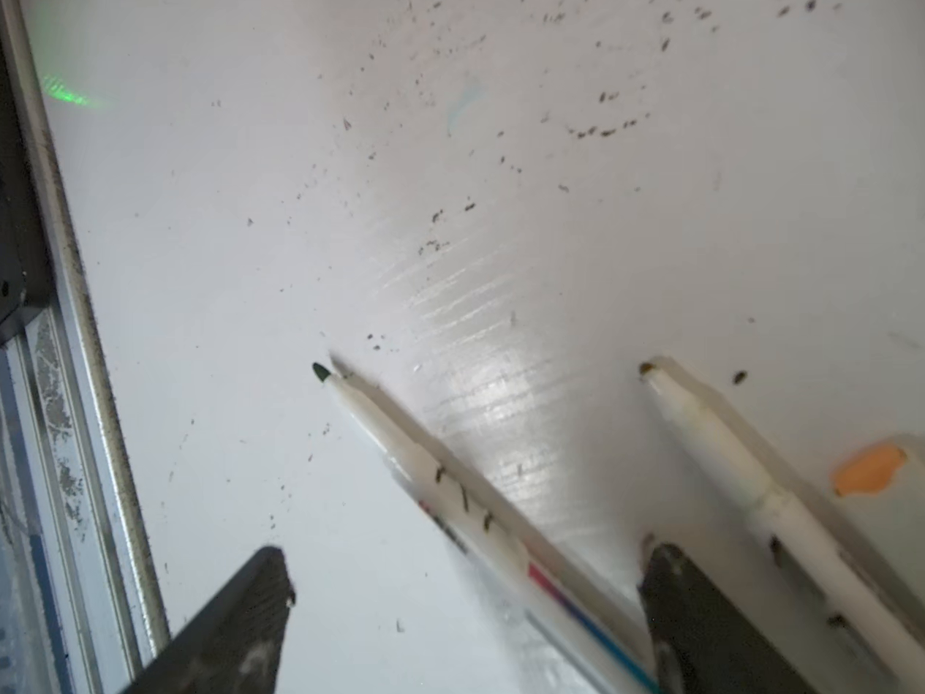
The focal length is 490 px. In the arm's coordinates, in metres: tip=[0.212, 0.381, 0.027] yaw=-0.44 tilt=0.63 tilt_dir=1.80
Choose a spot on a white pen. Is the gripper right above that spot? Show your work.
White pen: at (470, 524)
Spot straight below the gripper: (501, 525)
Gap right in the picture ≈ -0.007 m
Gap up in the picture ≈ -0.001 m
Picture right, in the arm's axes = (cos(yaw), sin(yaw)) = (cos(-0.44), sin(-0.44)) = (0.905, -0.426)
Picture up, in the arm's axes = (-sin(yaw), cos(yaw)) = (0.426, 0.905)
Move = gap right × picture right + gap up × picture up = -0.007 × (0.905, -0.426) + (-0.001) × (0.426, 0.905) = (-0.007, 0.002) m
Target = tip + move = (0.212, 0.381) + (-0.007, 0.002) = (0.205, 0.383) m
Distance to move = √((-0.007)² + 0.002²) = 0.007 m
Lined up (within 0.02 m)? 0.007 < 0.02, so yes
